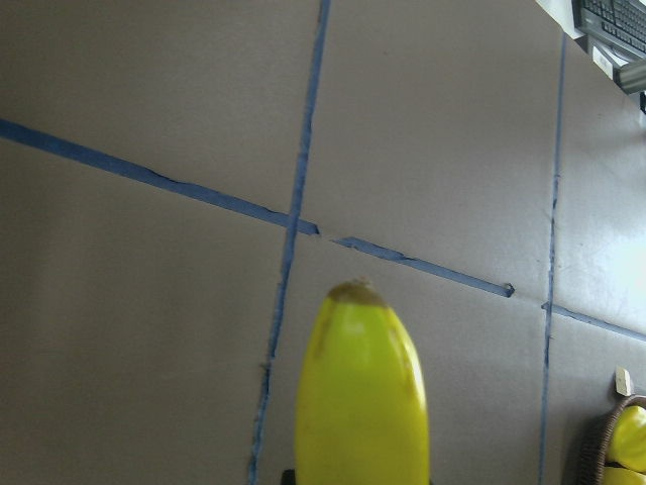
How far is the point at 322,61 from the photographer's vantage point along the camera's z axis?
394 millimetres

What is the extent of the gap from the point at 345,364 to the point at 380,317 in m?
0.015

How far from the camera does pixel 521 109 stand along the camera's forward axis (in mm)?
581

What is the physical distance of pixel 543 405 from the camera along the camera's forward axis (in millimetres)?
566

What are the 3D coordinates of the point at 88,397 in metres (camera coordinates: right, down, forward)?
(-0.136, 0.088, 0.271)

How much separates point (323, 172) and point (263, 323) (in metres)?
0.133

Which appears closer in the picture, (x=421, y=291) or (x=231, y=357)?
(x=231, y=357)

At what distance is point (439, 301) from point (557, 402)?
0.258m

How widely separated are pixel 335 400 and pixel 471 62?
0.506 m

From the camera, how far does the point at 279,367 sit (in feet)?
1.144

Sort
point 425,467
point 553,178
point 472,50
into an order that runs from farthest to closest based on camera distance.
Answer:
point 553,178, point 472,50, point 425,467

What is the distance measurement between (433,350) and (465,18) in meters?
0.365

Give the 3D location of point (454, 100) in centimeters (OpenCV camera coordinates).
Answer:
(14.0, -15.4, 50.0)

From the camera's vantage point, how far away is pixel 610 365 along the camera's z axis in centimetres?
68.3

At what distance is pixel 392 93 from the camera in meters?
0.443

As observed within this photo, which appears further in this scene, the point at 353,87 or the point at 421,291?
the point at 421,291

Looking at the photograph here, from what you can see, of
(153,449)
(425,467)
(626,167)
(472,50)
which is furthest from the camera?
(626,167)

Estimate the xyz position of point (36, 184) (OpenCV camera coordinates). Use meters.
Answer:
(-0.161, -0.034, 0.263)

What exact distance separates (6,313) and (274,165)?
19.6 centimetres

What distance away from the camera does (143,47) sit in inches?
11.97

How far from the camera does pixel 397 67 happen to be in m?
0.449

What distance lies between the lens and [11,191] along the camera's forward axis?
0.255 meters

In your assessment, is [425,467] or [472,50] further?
[472,50]
